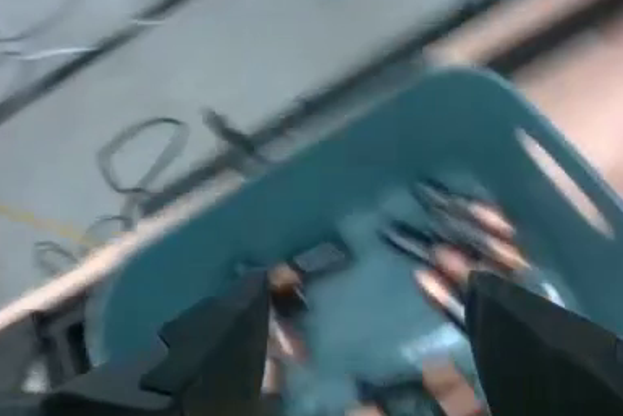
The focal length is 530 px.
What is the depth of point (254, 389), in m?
0.083
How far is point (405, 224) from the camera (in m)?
0.277
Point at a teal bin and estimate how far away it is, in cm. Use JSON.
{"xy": [442, 133], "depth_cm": 24.9}
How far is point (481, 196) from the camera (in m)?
0.267
